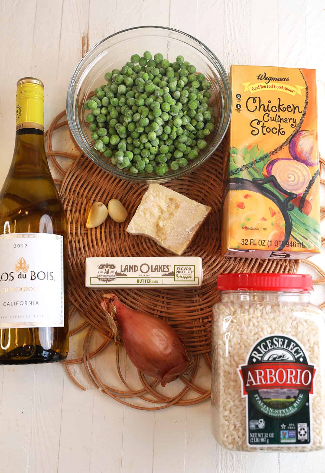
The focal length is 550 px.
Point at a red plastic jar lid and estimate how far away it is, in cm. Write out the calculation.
Pixel: (265, 282)
Edge pixels: (217, 281), (312, 282)
Apparent size = sqrt((312 - 217)^2 + (282 - 281)^2) = 95 px
Actual size ≈ 8.6 cm
Distance = focal length * actual size / apparent size = 550 * 8.6 / 95 = 49.8 cm
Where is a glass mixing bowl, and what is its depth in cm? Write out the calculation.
Pixel: (117, 59)
Edge pixels: (68, 94), (228, 81)
Apparent size = sqrt((228 - 68)^2 + (94 - 81)^2) = 161 px
Actual size ≈ 17.9 cm
Distance = focal length * actual size / apparent size = 550 * 17.9 / 161 = 61.1 cm
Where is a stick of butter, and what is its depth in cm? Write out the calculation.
Pixel: (144, 272)
Edge pixels: (85, 273), (201, 271)
Apparent size = sqrt((201 - 85)^2 + (273 - 271)^2) = 116 px
Actual size ≈ 12.1 cm
Distance = focal length * actual size / apparent size = 550 * 12.1 / 116 = 57.4 cm
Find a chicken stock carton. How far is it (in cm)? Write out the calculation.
Pixel: (272, 165)
Edge pixels: (270, 257), (273, 67)
Apparent size = sqrt((273 - 270)^2 + (257 - 67)^2) = 190 px
Actual size ≈ 19.5 cm
Distance = focal length * actual size / apparent size = 550 * 19.5 / 190 = 56.4 cm
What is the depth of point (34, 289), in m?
0.535
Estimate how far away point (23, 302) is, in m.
0.534
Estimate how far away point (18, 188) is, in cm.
58.1
